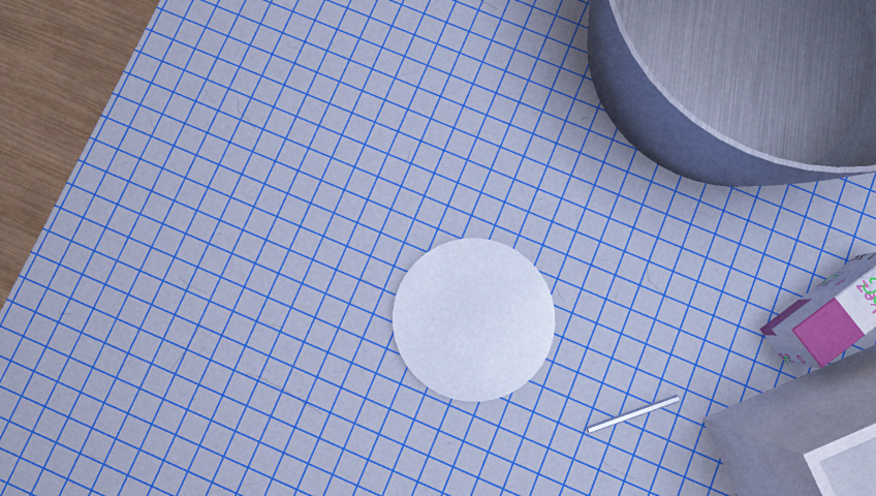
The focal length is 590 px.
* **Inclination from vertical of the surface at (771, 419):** 0 degrees
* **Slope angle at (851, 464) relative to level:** 0 degrees
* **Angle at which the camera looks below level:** 83 degrees
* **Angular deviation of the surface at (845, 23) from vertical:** 90 degrees
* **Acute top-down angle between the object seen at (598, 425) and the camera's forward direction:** 74 degrees
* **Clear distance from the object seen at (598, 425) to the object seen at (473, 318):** 42 mm
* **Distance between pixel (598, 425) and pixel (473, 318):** 94 mm
